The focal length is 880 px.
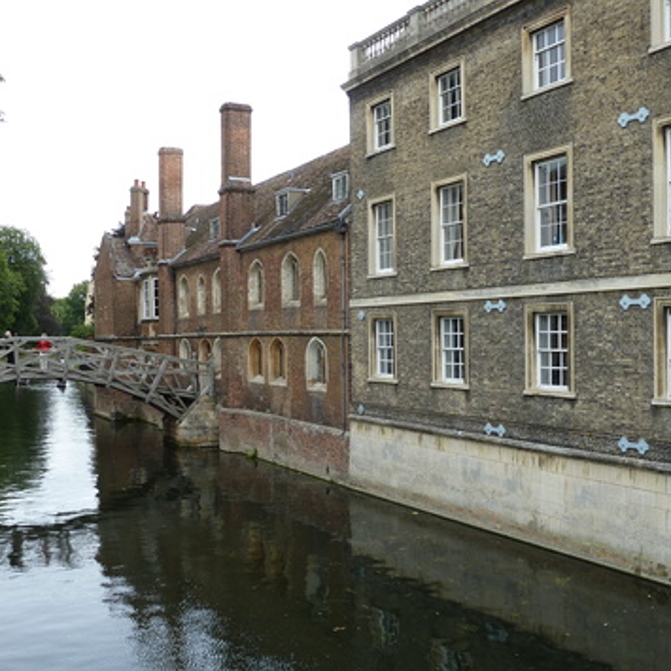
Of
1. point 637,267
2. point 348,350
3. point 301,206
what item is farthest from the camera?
point 301,206

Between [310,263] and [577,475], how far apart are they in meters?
12.3

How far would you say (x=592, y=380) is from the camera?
48.2ft

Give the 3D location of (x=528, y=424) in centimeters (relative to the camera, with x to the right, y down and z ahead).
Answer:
(348, 161, 1615)

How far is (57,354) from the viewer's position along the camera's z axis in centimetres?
2982

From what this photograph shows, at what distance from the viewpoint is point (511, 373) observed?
16.6 meters

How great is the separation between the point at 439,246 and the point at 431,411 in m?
3.51

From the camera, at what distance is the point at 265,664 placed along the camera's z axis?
10726 millimetres

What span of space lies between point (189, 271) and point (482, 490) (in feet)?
68.6

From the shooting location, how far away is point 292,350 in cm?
2612

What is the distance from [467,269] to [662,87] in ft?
18.1

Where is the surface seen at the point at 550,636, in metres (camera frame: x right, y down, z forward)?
(2.79, 3.91, 11.55)

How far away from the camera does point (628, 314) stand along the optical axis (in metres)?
14.0

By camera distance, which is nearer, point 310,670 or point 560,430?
point 310,670

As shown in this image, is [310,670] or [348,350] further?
[348,350]

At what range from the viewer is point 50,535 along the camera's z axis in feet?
59.6

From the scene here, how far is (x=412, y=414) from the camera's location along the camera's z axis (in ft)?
64.8

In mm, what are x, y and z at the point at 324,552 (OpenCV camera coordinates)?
(-212, 4004, 16190)

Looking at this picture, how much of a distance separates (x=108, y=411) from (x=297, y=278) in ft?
62.2

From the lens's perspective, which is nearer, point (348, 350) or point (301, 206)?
point (348, 350)

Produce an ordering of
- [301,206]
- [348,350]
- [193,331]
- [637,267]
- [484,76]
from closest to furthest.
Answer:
[637,267] → [484,76] → [348,350] → [301,206] → [193,331]

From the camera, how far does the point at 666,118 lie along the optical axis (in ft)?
43.5

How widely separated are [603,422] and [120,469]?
655 inches
